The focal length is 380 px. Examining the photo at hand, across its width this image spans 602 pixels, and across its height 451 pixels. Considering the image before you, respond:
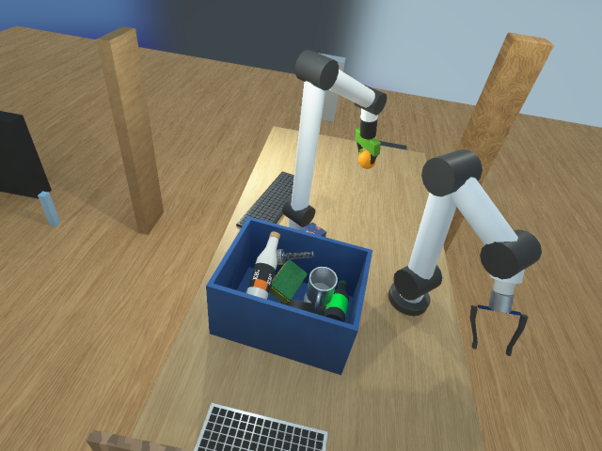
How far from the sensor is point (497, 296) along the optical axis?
1026 millimetres

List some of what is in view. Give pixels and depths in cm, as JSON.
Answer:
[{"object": "bottle", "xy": [338, 303], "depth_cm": 106.8}, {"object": "keyboard", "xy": [271, 200], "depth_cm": 160.8}, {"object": "sponge", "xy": [287, 282], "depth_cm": 110.9}]

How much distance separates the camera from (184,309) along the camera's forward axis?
86.12 inches

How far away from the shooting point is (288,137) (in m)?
2.069

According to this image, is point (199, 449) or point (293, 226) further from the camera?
point (293, 226)

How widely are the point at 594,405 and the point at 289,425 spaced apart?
199.9 centimetres

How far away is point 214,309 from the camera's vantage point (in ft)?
3.393

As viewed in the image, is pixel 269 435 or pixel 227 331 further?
pixel 227 331

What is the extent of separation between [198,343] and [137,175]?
152.3cm

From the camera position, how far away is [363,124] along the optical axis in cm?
141.0

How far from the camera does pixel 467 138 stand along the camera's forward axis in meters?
2.018

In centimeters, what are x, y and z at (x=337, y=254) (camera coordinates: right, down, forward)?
(11.3, 8.9, 118.3)

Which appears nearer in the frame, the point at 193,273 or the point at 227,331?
the point at 227,331

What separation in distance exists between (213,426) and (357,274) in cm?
59.1

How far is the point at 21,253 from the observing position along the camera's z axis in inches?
92.67

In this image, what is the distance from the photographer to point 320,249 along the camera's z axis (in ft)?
3.903

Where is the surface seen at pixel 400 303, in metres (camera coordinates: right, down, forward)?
(0.325, 0.254, 1.249)

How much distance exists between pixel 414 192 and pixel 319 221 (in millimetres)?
544
